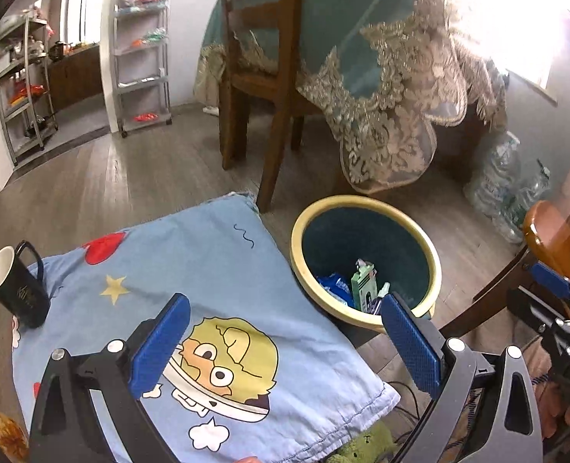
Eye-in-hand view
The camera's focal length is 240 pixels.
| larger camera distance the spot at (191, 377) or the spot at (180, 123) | The spot at (180, 123) |
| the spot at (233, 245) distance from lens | 14.1 inches |
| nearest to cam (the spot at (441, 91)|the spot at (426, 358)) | The spot at (426, 358) |
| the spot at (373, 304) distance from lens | 17.7 inches |
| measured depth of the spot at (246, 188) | 34.0 inches |
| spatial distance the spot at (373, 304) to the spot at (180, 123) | 56.6 inches |
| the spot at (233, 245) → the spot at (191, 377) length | 8.0 inches |
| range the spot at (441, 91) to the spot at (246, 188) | 28.4 inches |
